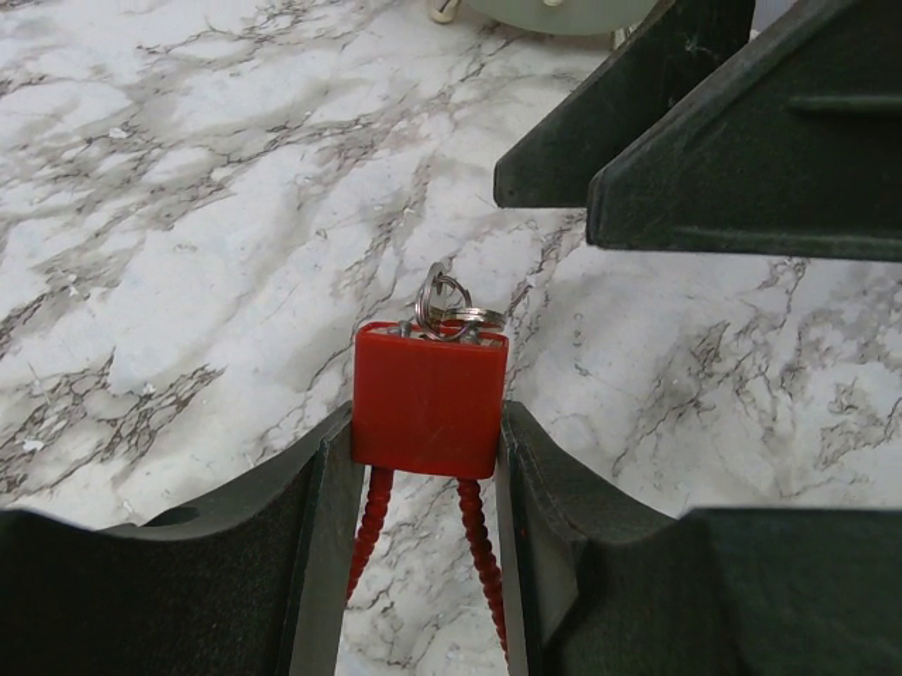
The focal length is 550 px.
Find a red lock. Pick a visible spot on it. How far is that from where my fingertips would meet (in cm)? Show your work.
Where the fingertips would meet: pixel (429, 414), depth ≈ 14.9 cm
Red lock: pixel (427, 395), depth ≈ 11.7 cm
Ahead = object depth - fingertip depth = 11.7 - 14.9 = -3.2 cm
Right of the fingertips ≈ 0.1 cm
Down from the fingertips ≈ -0.8 cm
Straight-line distance = √(ahead² + right² + down²) = √((-3.2)² + 0.1² + (-0.8)²) = 3.3 cm
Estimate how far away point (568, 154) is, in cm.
16.1
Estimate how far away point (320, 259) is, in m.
0.332
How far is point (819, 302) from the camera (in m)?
0.373
